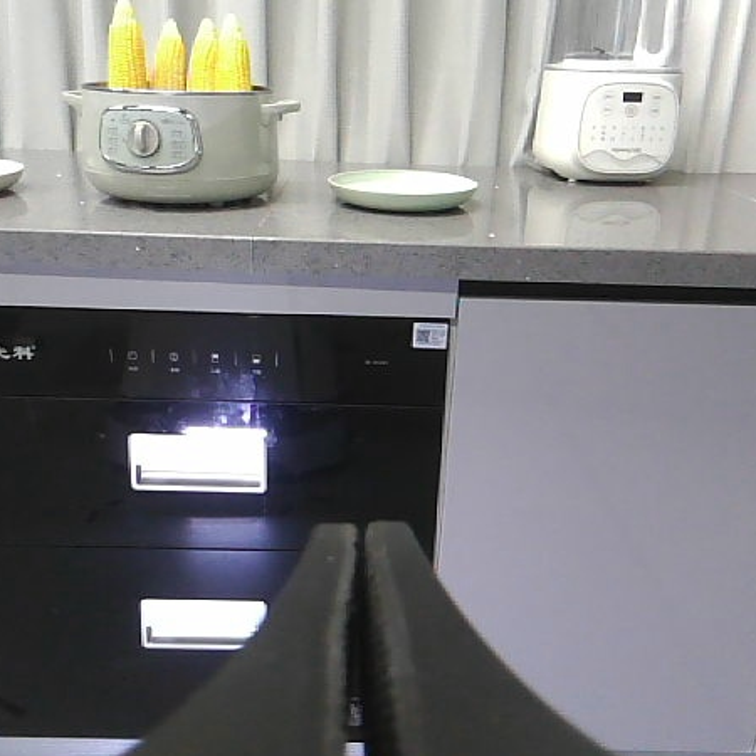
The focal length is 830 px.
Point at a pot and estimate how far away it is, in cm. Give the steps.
Pixel: (165, 147)
Opposite edges: (76, 141), (276, 147)
Apparent size = sqrt((276 - 76)^2 + (147 - 141)^2) = 200 px
Physical size: about 24.4 cm
Distance = focal length * physical size / apparent size = 830 * 24.4 / 200 = 101.3 cm
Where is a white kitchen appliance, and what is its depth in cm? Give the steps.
Pixel: (612, 76)
Opposite edges: (541, 85), (678, 92)
Apparent size = sqrt((678 - 541)^2 + (92 - 85)^2) = 137 px
Physical size: about 21.3 cm
Distance = focal length * physical size / apparent size = 830 * 21.3 / 137 = 129.0 cm
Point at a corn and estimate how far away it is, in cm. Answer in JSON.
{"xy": [126, 66], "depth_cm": 106.5}
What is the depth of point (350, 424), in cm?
99.9
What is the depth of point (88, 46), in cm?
142.5
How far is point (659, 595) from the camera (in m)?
1.08
